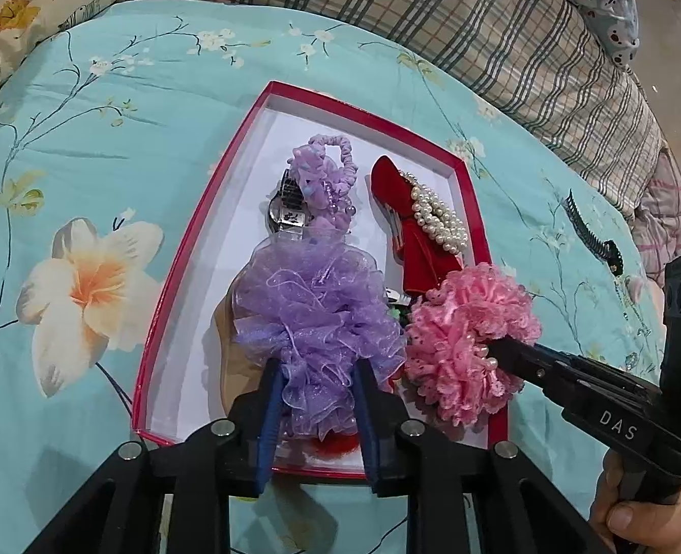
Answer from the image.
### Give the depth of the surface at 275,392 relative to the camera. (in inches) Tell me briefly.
Relative to the camera, the surface at 275,392 sits at a depth of 3.7 in.

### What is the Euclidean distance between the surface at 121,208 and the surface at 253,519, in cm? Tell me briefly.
From the surface at 121,208 to the surface at 253,519 it is 18.2 cm.

